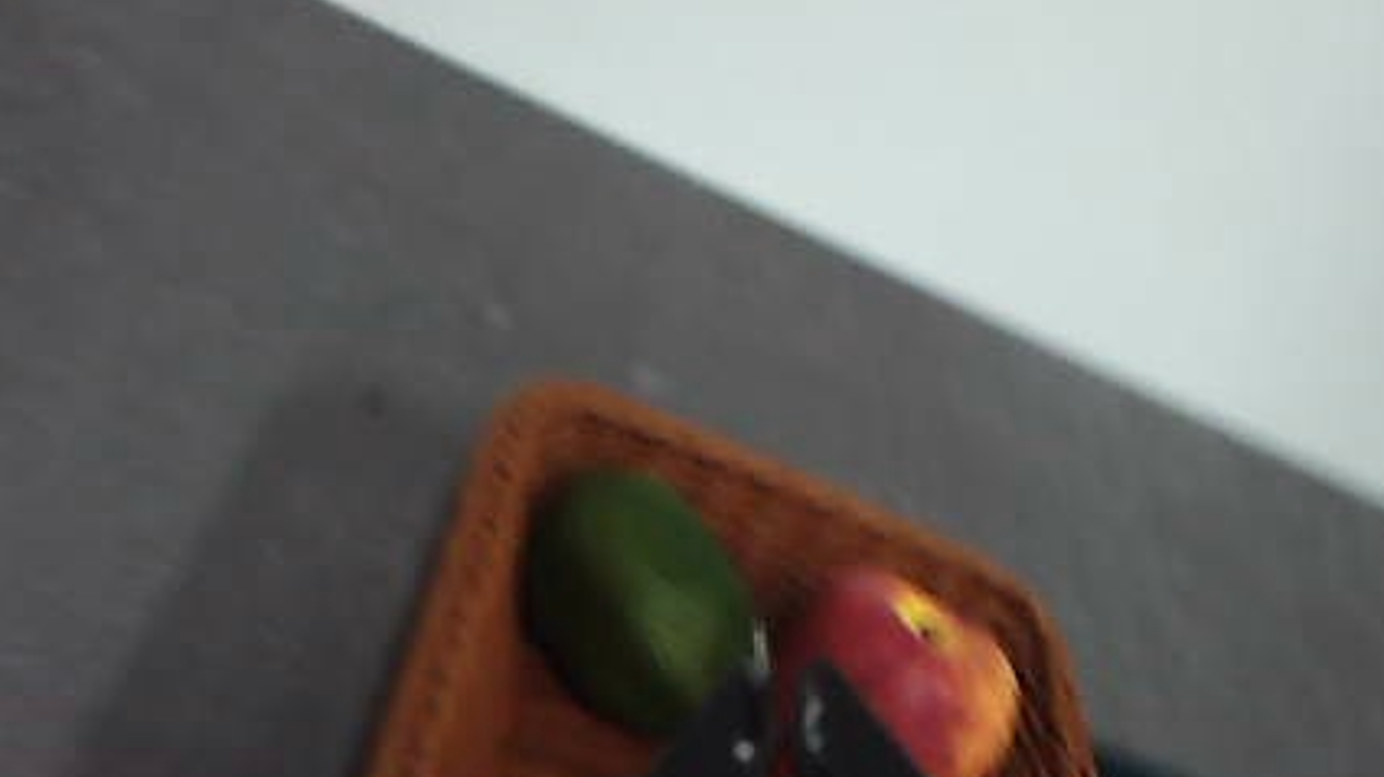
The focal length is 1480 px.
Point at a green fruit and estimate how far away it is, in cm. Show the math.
Pixel: (641, 608)
Edges: (560, 668), (703, 525)
Size in the image = √((703 - 560)² + (668 - 525)²) = 202 px
Real size ≈ 5.6 cm
Depth = focal length · real size / size in the image = 1480 · 5.6 / 202 = 41.0 cm
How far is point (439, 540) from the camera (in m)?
0.466
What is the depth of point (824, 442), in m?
0.625
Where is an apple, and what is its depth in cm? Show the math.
Pixel: (931, 674)
Edges: (799, 617), (1010, 734)
Size in the image = √((1010 - 799)² + (734 - 617)²) = 241 px
Real size ≈ 6.6 cm
Depth = focal length · real size / size in the image = 1480 · 6.6 / 241 = 40.5 cm
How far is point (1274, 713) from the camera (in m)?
0.636
